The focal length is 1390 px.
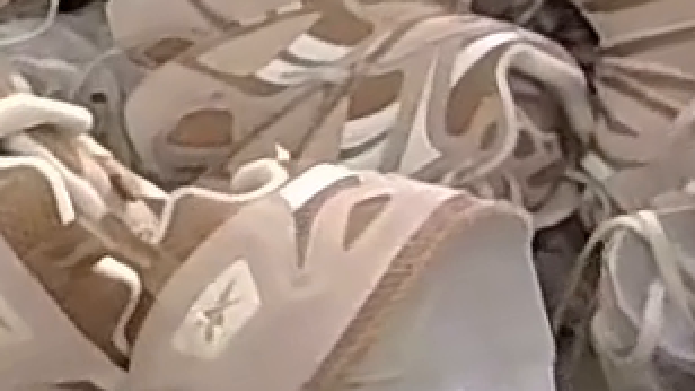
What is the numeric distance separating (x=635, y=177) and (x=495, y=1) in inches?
9.64

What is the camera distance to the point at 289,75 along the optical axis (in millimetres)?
870

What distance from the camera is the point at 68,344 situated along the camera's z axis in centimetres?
48.6

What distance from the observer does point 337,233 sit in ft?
1.629

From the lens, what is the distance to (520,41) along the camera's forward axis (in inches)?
32.61

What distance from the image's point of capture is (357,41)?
86.1cm

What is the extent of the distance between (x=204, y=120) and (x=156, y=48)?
0.061 meters

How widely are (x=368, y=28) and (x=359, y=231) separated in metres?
0.377

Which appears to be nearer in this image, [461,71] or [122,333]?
[122,333]

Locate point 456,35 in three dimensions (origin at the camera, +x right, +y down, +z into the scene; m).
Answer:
(0.064, -0.095, 0.827)

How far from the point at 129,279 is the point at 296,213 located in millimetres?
65

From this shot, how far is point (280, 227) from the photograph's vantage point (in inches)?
19.34

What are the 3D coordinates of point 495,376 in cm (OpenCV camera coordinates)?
(7.0, 8.6, 66.7)

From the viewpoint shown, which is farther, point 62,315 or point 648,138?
point 648,138

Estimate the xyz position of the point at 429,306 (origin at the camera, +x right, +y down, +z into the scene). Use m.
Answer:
(0.037, 0.051, 0.639)

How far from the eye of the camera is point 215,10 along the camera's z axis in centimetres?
89.6

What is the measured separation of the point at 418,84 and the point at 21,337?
39.9cm

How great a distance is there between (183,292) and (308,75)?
0.391m

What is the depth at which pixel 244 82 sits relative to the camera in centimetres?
87.6

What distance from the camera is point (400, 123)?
828 millimetres
